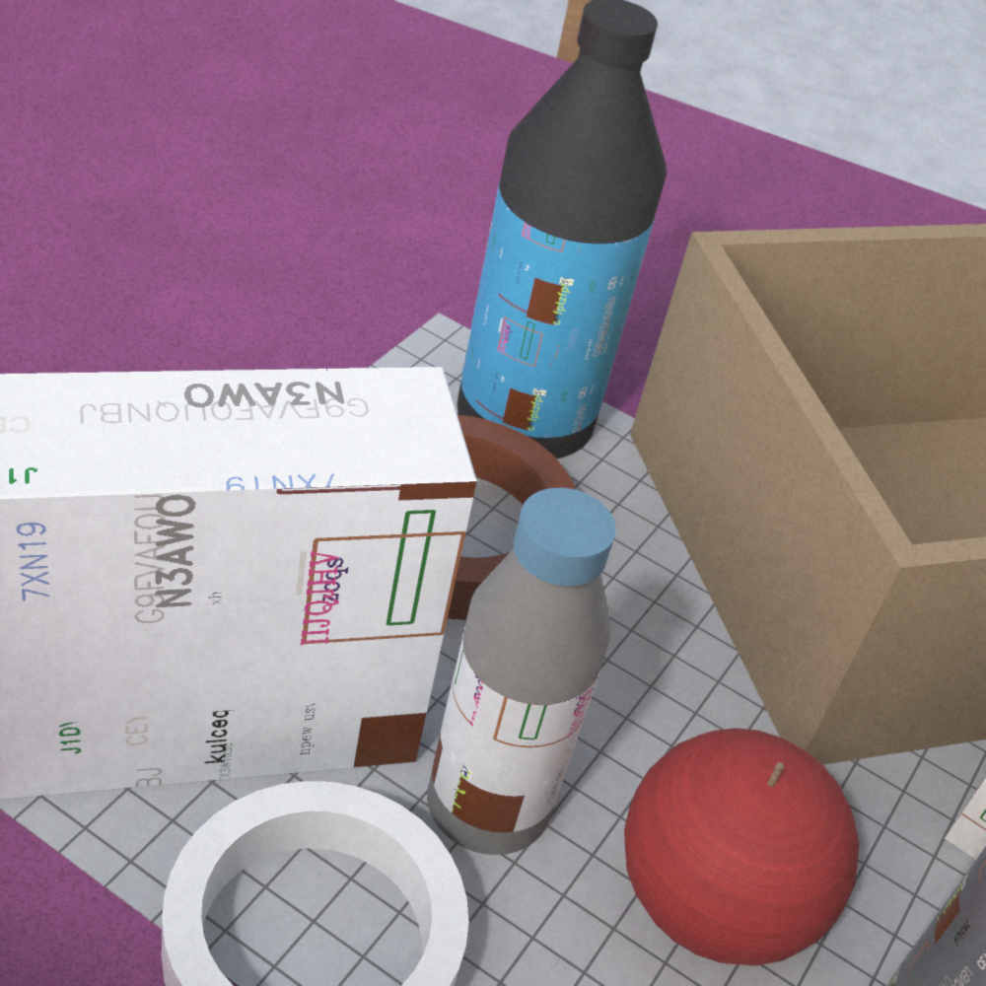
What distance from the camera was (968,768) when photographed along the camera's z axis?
608 mm

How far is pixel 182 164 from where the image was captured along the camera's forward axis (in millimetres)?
832

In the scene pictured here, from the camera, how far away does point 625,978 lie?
1.689 feet

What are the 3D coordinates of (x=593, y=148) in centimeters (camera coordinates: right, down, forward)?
(4.0, -13.9, 59.4)

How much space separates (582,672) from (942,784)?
0.681 ft

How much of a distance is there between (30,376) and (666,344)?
1.028ft

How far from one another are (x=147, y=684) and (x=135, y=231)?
1.166 feet

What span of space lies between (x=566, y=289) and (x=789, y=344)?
128mm

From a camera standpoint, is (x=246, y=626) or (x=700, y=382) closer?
(x=246, y=626)

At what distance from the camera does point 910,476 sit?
733mm

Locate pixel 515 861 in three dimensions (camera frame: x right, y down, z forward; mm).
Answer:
(8, 135, 541)

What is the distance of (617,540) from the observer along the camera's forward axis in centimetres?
67.1

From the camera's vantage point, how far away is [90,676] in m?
0.488

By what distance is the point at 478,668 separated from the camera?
1.580ft

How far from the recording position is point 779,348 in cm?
59.2

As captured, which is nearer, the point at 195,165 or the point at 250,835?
the point at 250,835

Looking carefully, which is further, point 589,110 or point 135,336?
point 135,336

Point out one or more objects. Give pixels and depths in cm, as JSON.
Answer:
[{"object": "bottle", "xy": [568, 239], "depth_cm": 61.4}]
